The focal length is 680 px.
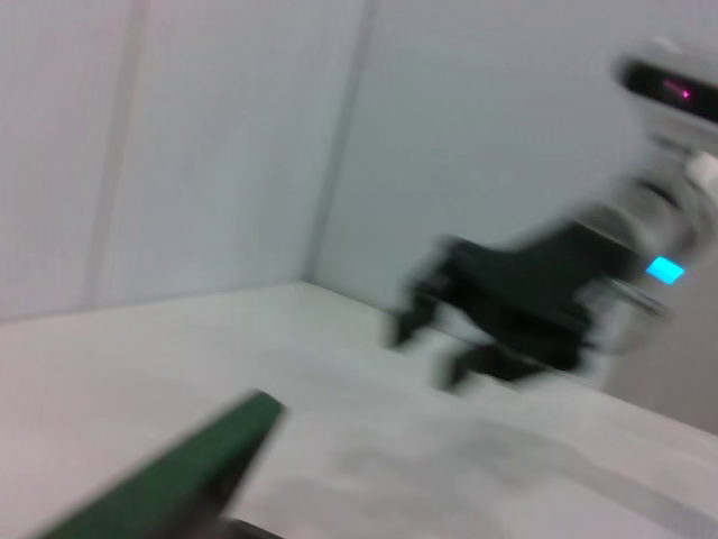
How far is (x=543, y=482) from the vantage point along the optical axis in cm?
48.9

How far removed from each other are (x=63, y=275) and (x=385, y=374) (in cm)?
28.6

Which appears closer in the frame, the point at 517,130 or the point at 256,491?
the point at 256,491

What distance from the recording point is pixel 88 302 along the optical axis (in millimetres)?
562

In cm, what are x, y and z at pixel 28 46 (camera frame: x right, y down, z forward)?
(-20.5, -14.3, 43.8)

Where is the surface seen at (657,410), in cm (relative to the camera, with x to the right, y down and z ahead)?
(35.2, 15.9, 79.3)

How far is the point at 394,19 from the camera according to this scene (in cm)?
85.8

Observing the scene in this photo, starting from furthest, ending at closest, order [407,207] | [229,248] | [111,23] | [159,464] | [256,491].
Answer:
[407,207] > [229,248] > [111,23] > [256,491] > [159,464]

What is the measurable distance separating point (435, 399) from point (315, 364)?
0.11m

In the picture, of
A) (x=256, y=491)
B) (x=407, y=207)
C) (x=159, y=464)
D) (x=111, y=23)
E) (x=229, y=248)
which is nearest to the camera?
(x=159, y=464)

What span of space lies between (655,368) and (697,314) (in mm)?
76

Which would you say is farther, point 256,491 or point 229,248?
point 229,248

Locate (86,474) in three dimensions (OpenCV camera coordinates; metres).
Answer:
(-0.132, 0.101, 0.345)

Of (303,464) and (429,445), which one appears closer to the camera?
(303,464)

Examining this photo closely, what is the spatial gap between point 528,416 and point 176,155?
393 millimetres

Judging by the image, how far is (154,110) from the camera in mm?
559

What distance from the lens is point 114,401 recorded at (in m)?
0.43

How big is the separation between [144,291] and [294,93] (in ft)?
0.91

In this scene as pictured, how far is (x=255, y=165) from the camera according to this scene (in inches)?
28.44

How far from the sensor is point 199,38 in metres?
0.58

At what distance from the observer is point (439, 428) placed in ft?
1.76

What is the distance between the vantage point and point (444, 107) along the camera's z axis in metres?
0.84

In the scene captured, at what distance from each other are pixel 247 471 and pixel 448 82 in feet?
2.14
